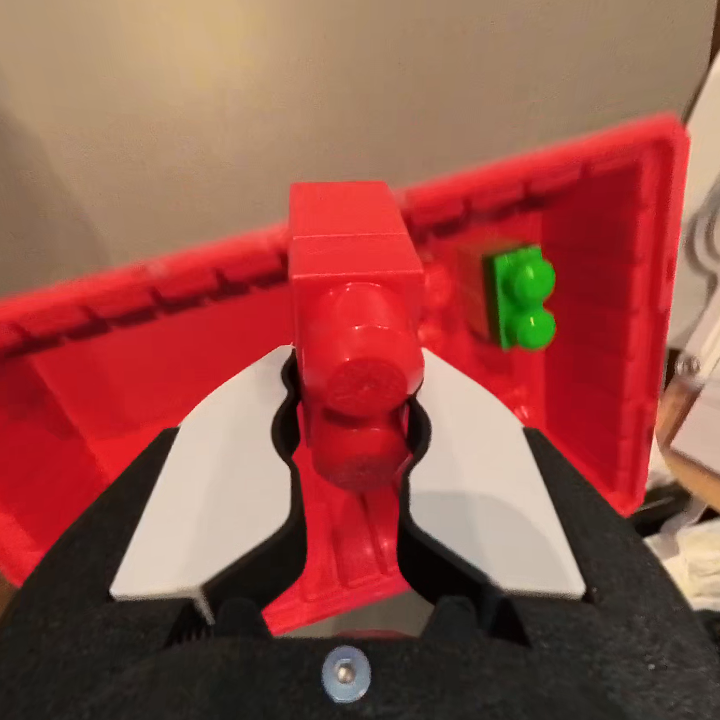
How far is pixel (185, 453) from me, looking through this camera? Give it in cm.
approximately 8.5 cm
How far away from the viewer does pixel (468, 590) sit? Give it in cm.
approximately 6.4 cm
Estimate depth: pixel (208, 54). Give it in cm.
approximately 24.5 cm
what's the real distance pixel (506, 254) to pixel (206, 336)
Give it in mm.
approximately 214 mm
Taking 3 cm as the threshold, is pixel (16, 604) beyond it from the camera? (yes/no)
yes
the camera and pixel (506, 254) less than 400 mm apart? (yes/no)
yes
